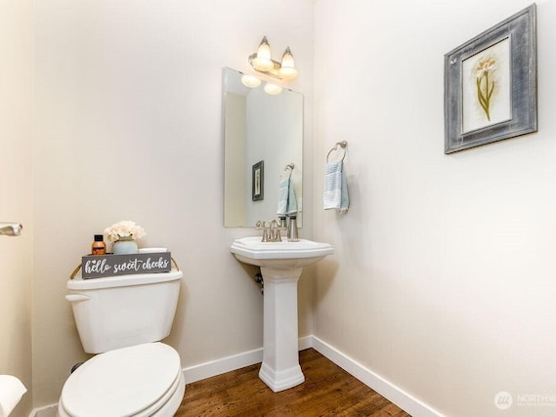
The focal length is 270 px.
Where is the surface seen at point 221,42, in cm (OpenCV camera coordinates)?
(-36, -106, 175)

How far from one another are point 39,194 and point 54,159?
18cm

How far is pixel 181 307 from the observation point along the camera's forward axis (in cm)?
159

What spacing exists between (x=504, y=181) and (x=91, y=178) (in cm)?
185

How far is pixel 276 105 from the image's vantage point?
1.95 m

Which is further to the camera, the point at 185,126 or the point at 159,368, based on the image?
the point at 185,126

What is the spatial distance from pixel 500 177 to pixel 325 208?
35.0 inches

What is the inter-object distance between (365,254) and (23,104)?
1863 millimetres

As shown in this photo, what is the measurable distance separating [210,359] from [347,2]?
247 centimetres

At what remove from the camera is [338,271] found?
1845 mm

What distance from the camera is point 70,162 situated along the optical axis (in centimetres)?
134

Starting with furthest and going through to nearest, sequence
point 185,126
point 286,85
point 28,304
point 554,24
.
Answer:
point 286,85 > point 185,126 > point 28,304 > point 554,24

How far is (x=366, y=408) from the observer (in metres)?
1.41

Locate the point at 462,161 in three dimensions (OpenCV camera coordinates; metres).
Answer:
(0.80, -0.20, 1.19)

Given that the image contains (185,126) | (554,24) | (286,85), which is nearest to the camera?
(554,24)

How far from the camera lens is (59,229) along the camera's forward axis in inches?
51.8

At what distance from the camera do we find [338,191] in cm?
169

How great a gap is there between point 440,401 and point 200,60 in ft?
7.26

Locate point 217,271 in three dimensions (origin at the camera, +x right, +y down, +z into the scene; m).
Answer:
(-0.38, 0.39, 1.71)

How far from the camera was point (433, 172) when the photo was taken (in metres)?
1.30

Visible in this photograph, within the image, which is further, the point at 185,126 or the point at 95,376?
the point at 185,126

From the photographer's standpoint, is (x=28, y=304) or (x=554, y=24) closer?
(x=554, y=24)

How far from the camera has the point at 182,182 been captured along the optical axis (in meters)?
1.60
